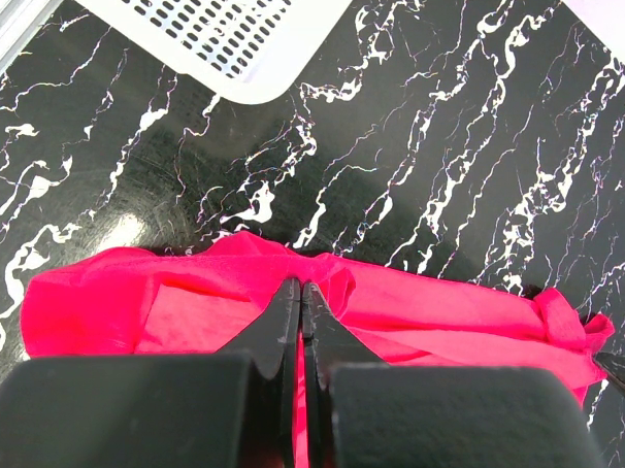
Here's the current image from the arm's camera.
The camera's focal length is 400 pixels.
<question>Looking at this photo, what's the depth of point column 172, row 164? Report lengths in mm. Reply in plain English.</question>
<answer>362 millimeters, roughly.</answer>
<question>need distance point column 172, row 164 to point column 495, row 342
Report lengths in mm. Reply in plain English.</question>
<answer>Approximately 367 millimeters.</answer>
<question>Depth of point column 120, row 301 from the viewer? Report lengths in mm. Reply in plain English.</question>
<answer>Roughly 329 millimeters from the viewpoint.</answer>
<question>ok so point column 495, row 342 and point column 27, row 53, which one is further away from the camera in this shot
Reply in plain English.</question>
<answer>Probably point column 495, row 342.</answer>
<question>Depth of point column 96, row 34 from the viewer? Report lengths in mm. Reply in plain English.</question>
<answer>Estimated at 346 millimeters.</answer>
<question>Estimate the camera's range to point column 210, row 289. Report lengths in mm. Reply in plain English.</question>
<answer>355 millimeters or so.</answer>
<question>Let me know the depth of point column 307, row 139. Report lengths in mm. Reply in plain English.</question>
<answer>The depth is 397 millimeters.</answer>
